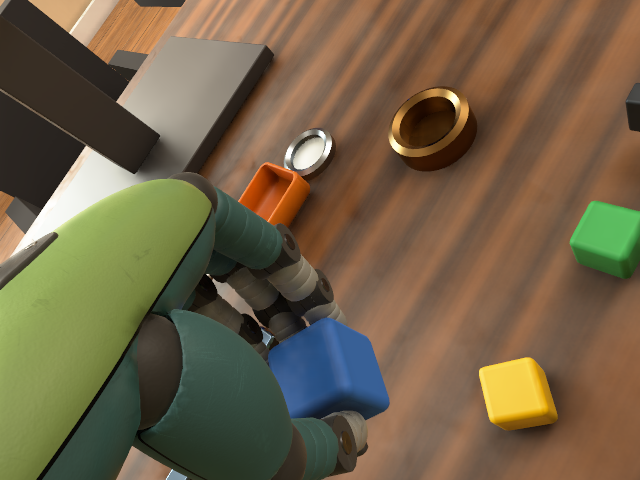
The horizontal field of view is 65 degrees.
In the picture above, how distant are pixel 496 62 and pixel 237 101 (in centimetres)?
30.0

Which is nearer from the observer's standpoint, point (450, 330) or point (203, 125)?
point (450, 330)

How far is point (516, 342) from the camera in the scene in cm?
31.5

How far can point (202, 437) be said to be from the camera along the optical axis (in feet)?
0.320

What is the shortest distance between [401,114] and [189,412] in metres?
0.366

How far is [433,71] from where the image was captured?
45.4 centimetres

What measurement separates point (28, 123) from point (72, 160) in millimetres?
151

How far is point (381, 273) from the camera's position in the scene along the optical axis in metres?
0.391

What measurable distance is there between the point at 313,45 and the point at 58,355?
554 mm

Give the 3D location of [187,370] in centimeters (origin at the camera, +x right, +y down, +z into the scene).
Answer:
(-2.5, 2.5, 9.4)

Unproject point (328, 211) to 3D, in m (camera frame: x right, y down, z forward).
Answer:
(0.008, -0.026, 0.451)

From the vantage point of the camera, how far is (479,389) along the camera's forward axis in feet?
1.033

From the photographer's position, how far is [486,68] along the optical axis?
42.2 centimetres

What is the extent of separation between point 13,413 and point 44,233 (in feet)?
2.350

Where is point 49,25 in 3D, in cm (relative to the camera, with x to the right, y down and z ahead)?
(-71.2, -56.5, 132.2)

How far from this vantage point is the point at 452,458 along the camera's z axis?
306 millimetres

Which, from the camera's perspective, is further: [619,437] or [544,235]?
[544,235]

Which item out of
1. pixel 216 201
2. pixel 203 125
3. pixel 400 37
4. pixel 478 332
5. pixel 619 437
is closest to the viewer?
pixel 216 201

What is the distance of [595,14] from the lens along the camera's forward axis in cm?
38.7

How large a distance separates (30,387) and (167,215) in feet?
0.169

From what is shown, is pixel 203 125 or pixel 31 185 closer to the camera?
pixel 203 125

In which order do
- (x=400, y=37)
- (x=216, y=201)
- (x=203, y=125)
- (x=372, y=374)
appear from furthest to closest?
(x=203, y=125) → (x=400, y=37) → (x=372, y=374) → (x=216, y=201)

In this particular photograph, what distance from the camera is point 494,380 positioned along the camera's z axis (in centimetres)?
28.1
